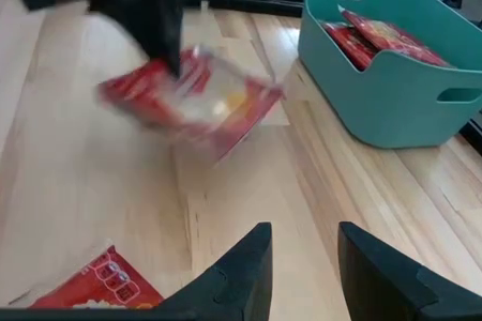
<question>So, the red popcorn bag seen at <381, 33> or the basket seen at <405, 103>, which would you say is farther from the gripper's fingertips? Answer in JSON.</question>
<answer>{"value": "red popcorn bag"}</answer>
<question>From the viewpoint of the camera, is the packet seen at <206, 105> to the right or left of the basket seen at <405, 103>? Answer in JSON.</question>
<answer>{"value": "left"}</answer>
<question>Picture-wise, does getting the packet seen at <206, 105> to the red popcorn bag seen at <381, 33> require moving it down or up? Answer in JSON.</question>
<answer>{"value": "up"}</answer>
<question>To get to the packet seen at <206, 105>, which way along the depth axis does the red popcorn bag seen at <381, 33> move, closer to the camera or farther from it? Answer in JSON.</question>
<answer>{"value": "closer"}</answer>
